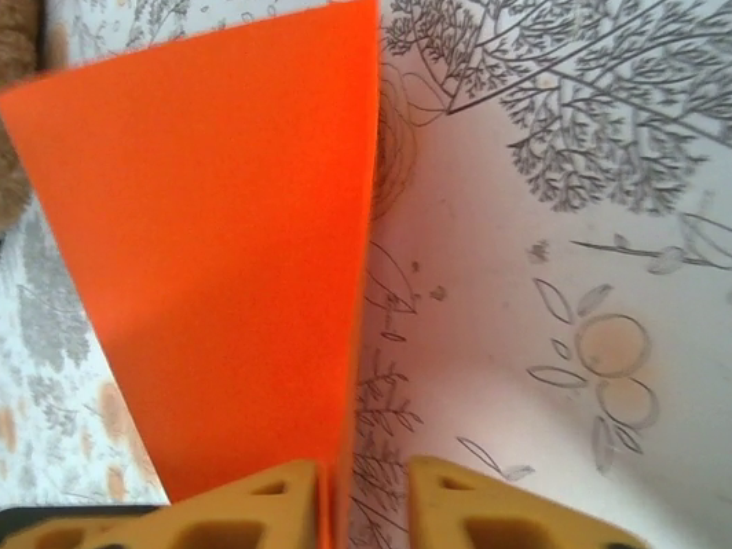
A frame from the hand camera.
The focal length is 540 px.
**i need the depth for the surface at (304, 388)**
approx. 0.128 m

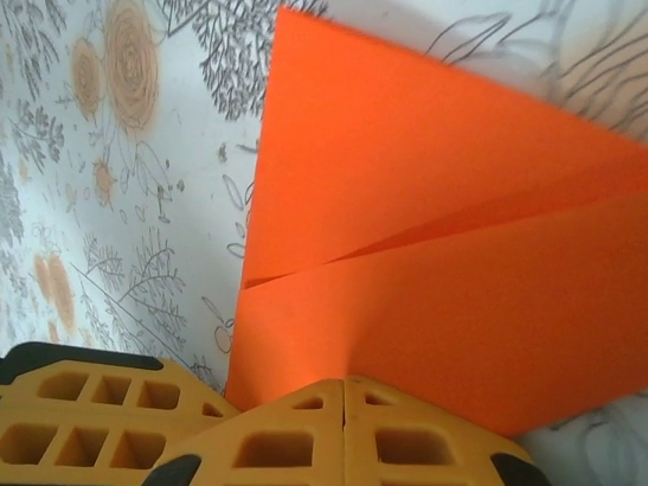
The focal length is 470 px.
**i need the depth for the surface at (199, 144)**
approx. 0.122 m

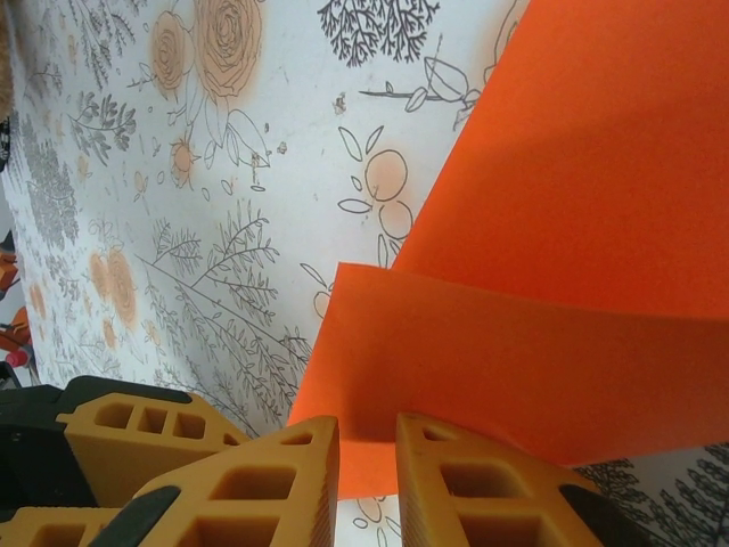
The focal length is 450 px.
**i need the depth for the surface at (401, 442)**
approx. 0.083 m

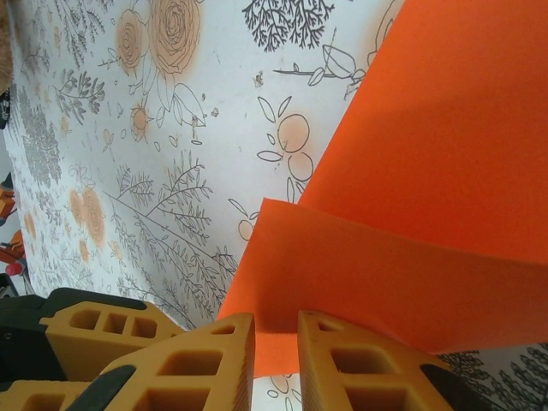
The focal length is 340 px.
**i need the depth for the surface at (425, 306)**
approx. 0.069 m

